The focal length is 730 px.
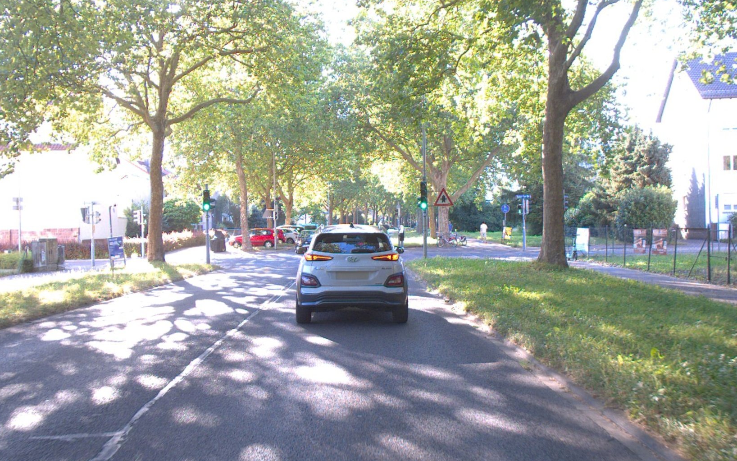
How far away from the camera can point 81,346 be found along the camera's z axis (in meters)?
9.61

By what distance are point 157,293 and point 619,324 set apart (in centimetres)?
1229

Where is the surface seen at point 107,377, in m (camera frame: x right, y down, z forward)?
(-2.73, 1.47, 7.59)

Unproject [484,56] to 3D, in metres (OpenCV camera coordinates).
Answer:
(2.52, -3.59, 15.80)

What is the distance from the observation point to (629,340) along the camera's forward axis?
8.50 m

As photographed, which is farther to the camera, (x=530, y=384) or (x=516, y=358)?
(x=516, y=358)

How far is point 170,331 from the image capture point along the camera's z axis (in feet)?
36.8

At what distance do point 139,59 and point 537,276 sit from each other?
50.8ft

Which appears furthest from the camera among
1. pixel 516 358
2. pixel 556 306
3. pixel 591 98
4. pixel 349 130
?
pixel 349 130

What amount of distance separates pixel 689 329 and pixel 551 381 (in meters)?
2.97

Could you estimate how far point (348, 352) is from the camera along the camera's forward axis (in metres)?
9.02

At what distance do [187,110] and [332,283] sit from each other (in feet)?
77.9

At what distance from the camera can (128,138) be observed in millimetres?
36611

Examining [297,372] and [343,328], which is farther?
[343,328]

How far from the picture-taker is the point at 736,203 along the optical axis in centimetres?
5496

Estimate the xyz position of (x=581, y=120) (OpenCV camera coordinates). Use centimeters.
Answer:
(791, -390, 2708)

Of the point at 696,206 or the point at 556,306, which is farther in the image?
the point at 696,206

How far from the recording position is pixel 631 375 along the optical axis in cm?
620

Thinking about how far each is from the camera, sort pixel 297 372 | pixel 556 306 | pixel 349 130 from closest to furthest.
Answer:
pixel 297 372
pixel 556 306
pixel 349 130

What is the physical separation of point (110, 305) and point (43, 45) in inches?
236

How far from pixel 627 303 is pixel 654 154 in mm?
45363

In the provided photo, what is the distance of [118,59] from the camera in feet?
78.3

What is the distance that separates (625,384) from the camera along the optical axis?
6.29 metres
